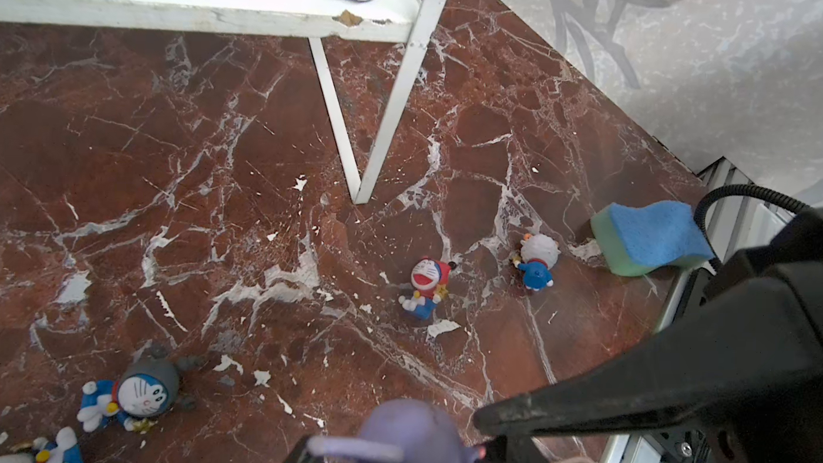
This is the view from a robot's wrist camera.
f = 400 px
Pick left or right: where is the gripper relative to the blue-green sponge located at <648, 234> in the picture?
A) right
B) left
B
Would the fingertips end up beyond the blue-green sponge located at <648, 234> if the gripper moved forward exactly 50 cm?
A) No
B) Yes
B
